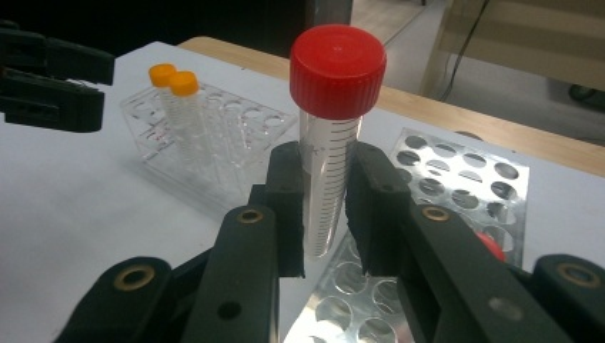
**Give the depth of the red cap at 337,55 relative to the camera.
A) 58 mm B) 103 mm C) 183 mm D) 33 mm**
A

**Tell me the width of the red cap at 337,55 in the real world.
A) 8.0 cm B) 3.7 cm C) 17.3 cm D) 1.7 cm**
D

